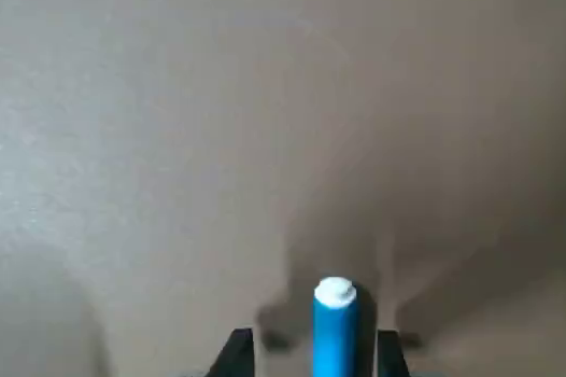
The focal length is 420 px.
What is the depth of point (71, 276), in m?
0.151
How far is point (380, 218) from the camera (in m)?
0.148
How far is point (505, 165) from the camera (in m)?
0.143
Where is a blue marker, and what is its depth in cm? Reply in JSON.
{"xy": [335, 306], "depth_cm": 14.1}
